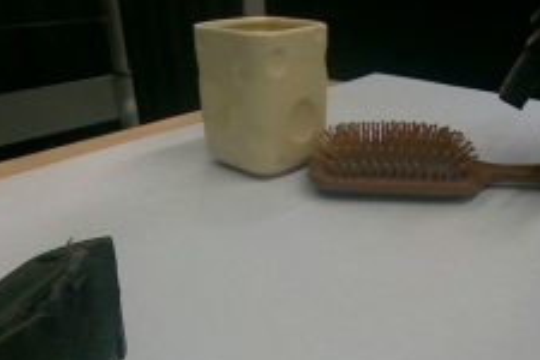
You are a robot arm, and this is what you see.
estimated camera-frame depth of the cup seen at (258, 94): 37.5 centimeters
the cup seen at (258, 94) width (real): 9.8 centimeters
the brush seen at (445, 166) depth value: 36.2 centimeters
